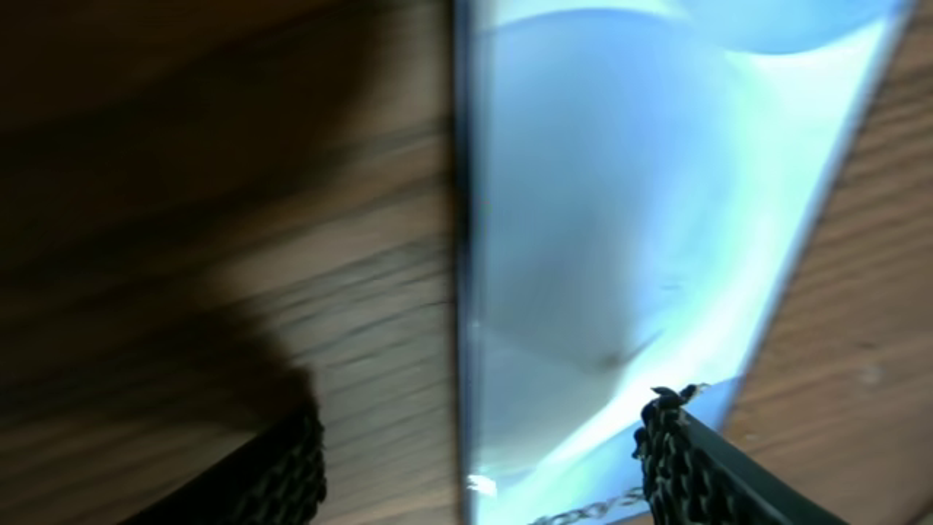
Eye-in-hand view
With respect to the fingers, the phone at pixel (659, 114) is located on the right.
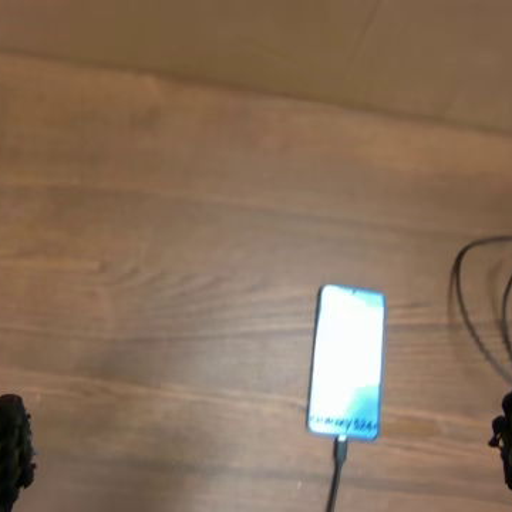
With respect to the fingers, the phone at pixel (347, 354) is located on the right.
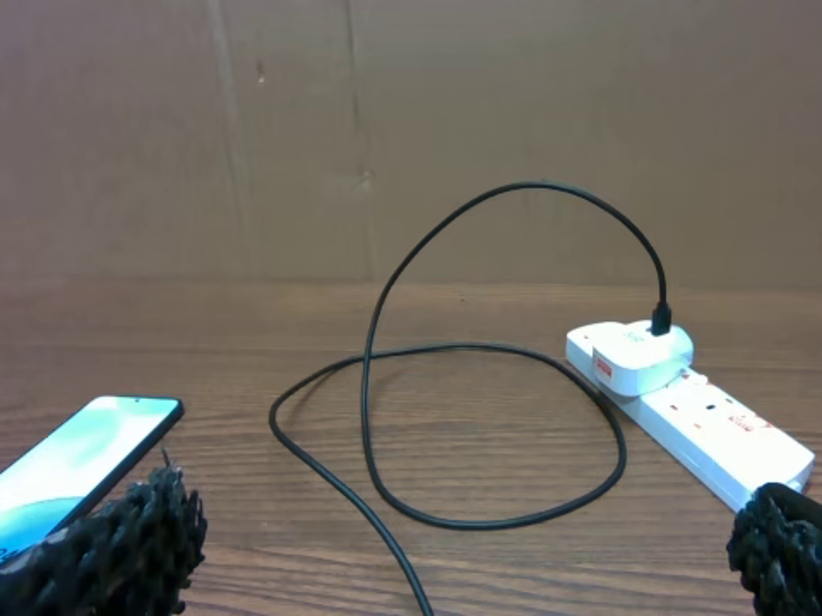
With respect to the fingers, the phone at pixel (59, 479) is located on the left.
